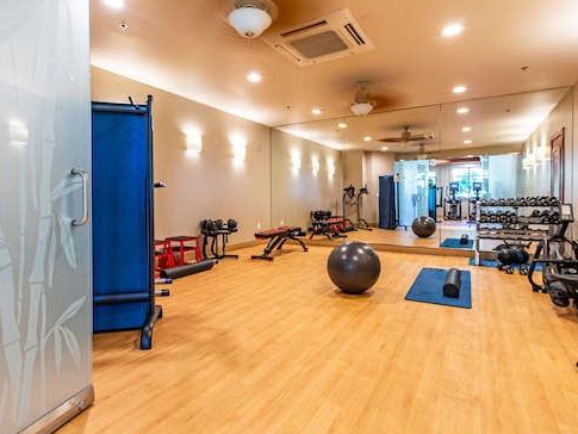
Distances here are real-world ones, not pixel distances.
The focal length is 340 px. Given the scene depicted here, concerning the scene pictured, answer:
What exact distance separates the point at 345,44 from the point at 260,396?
3471 mm

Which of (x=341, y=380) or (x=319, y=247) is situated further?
(x=319, y=247)

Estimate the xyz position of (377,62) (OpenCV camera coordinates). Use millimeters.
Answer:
(1171, -2074, 4526)

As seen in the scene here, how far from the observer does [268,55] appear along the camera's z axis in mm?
4151

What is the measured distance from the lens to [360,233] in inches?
371

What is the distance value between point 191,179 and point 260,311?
3.47m

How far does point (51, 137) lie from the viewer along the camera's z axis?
1.57 metres

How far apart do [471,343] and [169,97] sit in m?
5.44

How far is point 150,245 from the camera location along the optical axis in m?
2.84

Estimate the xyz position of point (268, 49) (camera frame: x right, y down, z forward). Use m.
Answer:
(-0.25, -2.01, 3.98)

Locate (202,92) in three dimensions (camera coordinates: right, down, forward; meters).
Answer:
(-1.50, -2.14, 5.65)

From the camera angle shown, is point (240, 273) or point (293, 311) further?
point (240, 273)

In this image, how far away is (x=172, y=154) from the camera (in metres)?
5.69

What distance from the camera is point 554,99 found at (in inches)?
243

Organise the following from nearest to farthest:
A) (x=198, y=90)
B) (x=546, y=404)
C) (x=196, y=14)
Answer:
1. (x=546, y=404)
2. (x=196, y=14)
3. (x=198, y=90)

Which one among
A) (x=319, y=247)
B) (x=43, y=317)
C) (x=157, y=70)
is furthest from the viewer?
(x=319, y=247)

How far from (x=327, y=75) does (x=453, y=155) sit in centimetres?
524

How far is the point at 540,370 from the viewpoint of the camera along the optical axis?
2358 mm

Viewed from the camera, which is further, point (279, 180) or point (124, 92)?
point (279, 180)

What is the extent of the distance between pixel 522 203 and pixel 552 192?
42.6 inches

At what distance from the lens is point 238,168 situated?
7.40 meters

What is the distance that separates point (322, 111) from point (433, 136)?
8.98 ft

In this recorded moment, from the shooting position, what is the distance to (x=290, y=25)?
133 inches
